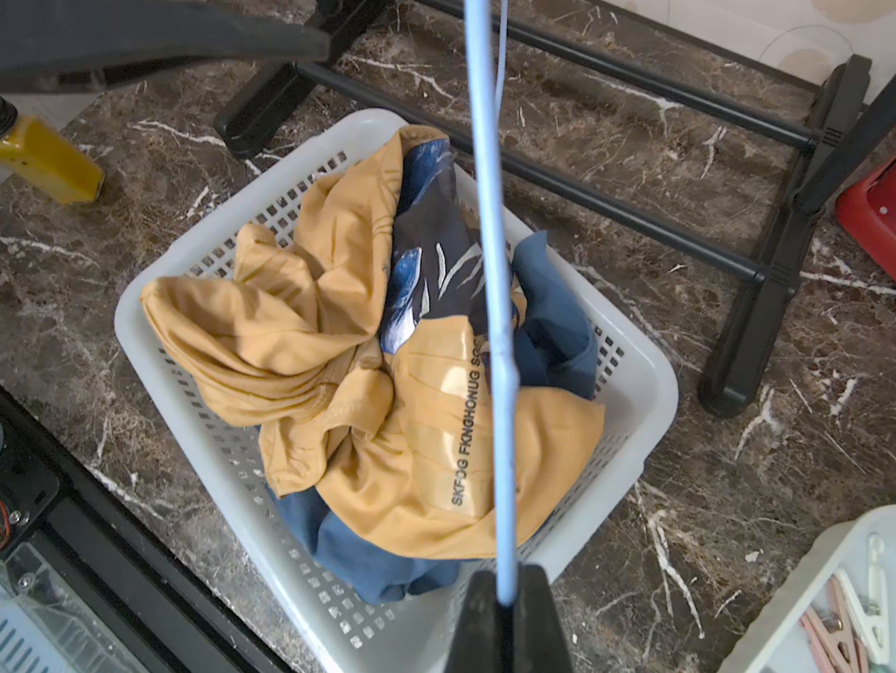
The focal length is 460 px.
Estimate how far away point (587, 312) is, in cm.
32.0
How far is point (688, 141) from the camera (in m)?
0.493
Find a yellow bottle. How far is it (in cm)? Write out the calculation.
Position in the image: (38, 149)
Edge pixels: (14, 173), (46, 124)
Size in the image = √((46 - 14)² + (173 - 124)²) = 59 px
True size ≈ 5.5 cm
Depth = focal length × true size / size in the image = 460 × 5.5 / 59 = 42.9 cm
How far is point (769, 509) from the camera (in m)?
0.364
